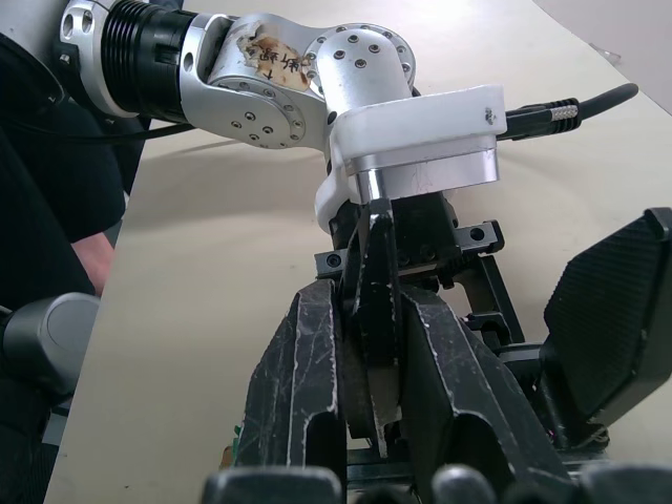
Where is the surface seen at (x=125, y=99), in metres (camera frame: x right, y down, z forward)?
(-0.107, -0.075, 0.207)

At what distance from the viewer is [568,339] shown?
95 mm

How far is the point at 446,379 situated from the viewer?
63 millimetres

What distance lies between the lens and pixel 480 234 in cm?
14.1

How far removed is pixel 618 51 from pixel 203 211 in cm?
32.9

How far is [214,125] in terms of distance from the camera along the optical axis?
0.21 metres

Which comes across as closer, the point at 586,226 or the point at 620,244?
the point at 620,244

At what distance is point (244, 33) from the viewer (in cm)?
19.1

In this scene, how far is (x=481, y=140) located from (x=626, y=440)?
0.13 meters

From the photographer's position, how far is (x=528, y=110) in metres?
0.12

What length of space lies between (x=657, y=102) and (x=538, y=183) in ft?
0.38

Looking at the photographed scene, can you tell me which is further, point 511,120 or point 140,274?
point 140,274

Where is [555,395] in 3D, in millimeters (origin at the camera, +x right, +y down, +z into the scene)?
(54, 37, 101)

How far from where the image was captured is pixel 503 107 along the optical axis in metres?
0.10

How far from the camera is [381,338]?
0.263ft

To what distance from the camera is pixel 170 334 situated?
205 millimetres

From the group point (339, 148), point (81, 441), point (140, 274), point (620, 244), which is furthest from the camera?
point (140, 274)

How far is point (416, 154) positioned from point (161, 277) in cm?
18.2

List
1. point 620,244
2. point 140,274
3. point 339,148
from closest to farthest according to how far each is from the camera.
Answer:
point 620,244, point 339,148, point 140,274

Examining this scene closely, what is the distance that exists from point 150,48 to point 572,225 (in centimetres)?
22.5

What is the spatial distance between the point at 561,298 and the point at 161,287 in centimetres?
19.7

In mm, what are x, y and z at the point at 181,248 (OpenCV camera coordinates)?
(-92, 1, 243)

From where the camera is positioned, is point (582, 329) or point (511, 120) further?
point (511, 120)
